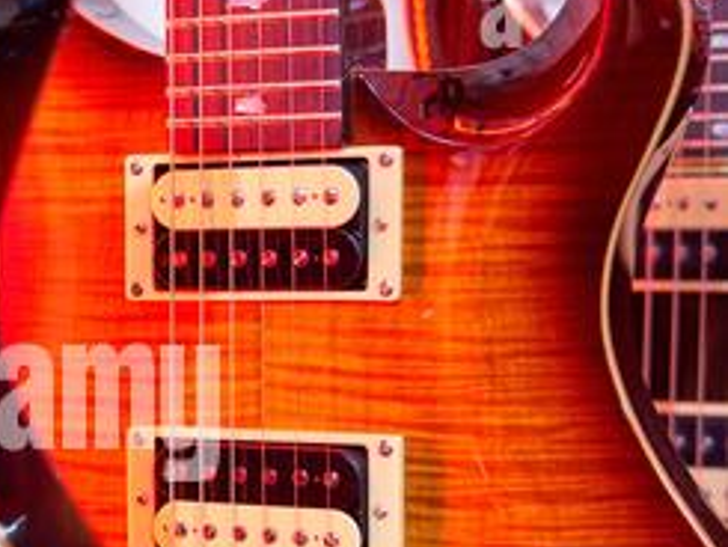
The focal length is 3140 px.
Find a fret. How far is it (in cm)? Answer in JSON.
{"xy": [257, 102], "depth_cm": 83.4}
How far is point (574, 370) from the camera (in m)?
0.81
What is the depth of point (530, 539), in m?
0.82
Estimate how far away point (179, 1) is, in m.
0.84
